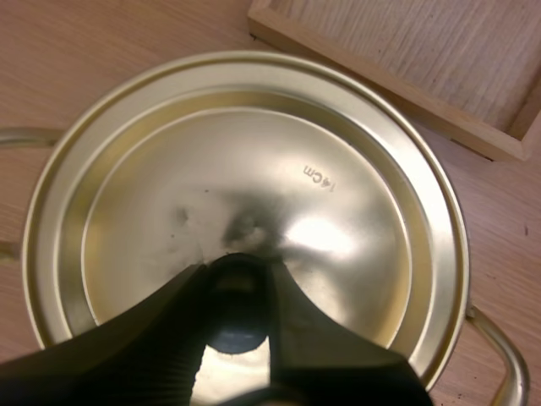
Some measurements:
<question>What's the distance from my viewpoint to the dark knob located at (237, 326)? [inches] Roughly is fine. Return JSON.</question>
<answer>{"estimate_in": 4}</answer>
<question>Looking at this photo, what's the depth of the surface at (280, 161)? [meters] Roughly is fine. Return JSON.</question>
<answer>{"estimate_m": 0.13}</answer>
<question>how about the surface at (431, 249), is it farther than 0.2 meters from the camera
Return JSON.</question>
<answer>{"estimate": false}</answer>
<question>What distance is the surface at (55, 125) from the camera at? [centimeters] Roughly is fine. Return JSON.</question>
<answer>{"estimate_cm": 19}</answer>
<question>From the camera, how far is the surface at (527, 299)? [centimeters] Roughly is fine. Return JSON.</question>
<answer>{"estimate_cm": 21}</answer>
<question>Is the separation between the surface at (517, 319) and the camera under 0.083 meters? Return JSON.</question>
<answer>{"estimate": false}</answer>
